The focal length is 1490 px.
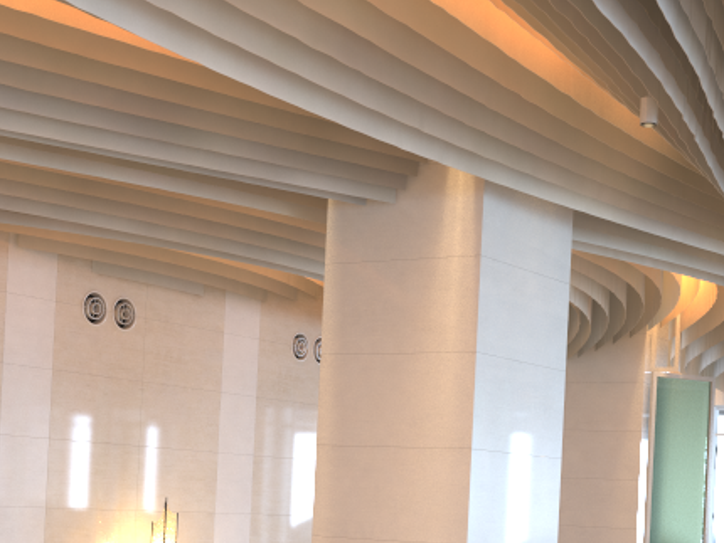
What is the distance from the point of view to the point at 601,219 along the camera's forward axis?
11142mm

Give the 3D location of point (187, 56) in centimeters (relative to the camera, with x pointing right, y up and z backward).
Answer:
(-79, 97, -712)

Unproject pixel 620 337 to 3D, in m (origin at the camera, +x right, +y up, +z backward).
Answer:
(3.32, -0.83, -19.15)

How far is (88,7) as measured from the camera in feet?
21.5

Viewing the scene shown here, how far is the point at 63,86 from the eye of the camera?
8621 millimetres

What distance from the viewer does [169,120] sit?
9006mm

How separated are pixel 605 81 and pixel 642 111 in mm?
549

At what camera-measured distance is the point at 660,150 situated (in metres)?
10.1

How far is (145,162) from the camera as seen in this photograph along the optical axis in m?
9.36

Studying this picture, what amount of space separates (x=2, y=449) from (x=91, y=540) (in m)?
1.43

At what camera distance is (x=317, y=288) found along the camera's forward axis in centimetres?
1755

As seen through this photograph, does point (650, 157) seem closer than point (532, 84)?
No

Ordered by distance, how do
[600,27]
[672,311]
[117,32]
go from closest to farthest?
[600,27], [117,32], [672,311]

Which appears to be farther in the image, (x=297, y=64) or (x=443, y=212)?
(x=443, y=212)

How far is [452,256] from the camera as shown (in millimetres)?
9841

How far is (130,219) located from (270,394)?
5.30 m

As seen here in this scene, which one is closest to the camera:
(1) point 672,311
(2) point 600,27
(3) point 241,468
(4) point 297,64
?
(2) point 600,27

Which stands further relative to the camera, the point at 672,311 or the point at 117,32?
the point at 672,311

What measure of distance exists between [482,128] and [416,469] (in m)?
2.35

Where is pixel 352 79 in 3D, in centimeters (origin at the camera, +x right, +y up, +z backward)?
(-4, 98, -798)

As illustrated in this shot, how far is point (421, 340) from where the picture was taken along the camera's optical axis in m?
9.87

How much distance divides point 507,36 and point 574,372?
491 inches

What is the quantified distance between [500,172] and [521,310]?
45.6 inches
